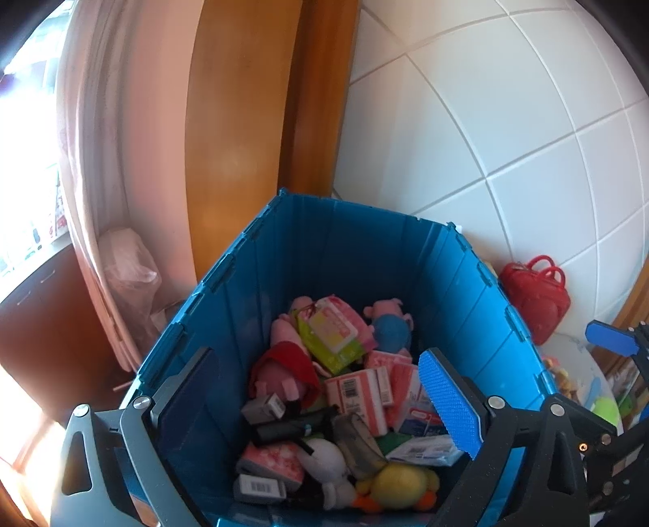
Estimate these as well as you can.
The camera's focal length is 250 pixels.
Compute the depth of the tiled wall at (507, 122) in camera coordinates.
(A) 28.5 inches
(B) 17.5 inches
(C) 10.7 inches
B

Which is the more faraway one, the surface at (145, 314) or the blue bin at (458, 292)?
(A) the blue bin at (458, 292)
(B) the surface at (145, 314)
B

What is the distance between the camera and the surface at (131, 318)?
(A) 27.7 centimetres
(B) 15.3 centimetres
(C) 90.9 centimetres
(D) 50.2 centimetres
C

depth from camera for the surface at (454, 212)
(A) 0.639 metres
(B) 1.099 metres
A

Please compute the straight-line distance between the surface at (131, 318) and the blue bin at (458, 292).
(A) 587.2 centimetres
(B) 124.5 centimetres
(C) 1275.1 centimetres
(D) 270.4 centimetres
B

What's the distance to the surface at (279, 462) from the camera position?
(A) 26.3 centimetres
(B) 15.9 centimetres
A

